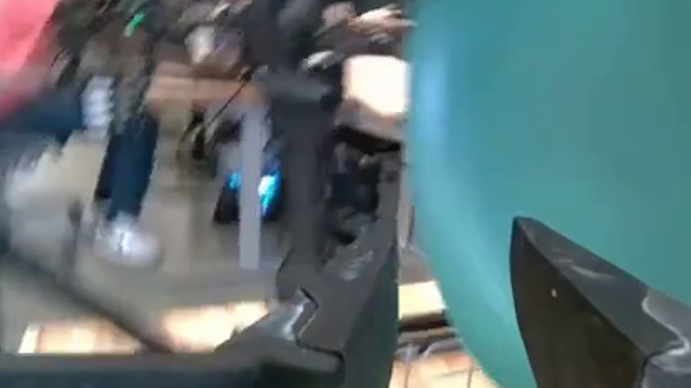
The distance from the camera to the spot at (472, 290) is 287 mm.
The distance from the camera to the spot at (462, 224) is 301 mm.
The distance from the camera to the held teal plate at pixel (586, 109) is 215 mm.
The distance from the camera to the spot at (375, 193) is 2755 mm.
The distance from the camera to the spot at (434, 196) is 320 mm.
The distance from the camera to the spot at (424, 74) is 321 mm.
